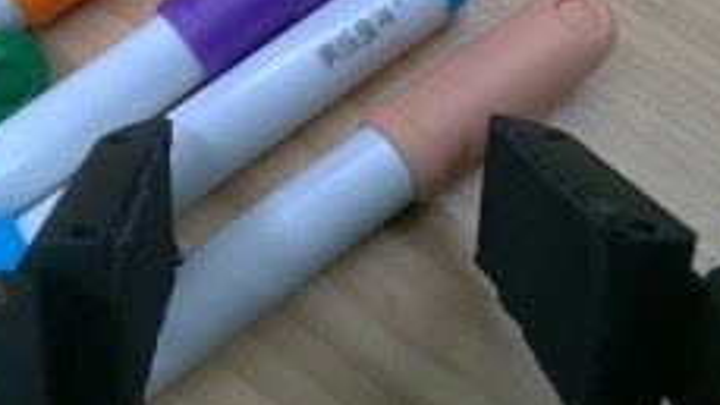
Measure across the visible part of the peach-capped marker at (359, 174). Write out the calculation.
Physical size: about 1.4 cm
Edges: (339, 146), (388, 215)
Size in the image = sqrt((388 - 339)^2 + (215 - 146)^2) = 85 px
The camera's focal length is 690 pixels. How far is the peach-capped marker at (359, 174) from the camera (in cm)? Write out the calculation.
Distance from the camera = focal length * physical size / size in the image = 690 * 1.4 / 85 = 11.4 cm
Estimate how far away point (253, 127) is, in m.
0.12
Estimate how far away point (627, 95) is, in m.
0.12
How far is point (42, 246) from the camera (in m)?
0.07
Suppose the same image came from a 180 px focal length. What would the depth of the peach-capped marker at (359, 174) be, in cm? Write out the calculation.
Distance from the camera = focal length * physical size / size in the image = 180 * 1.4 / 85 = 3.0 cm
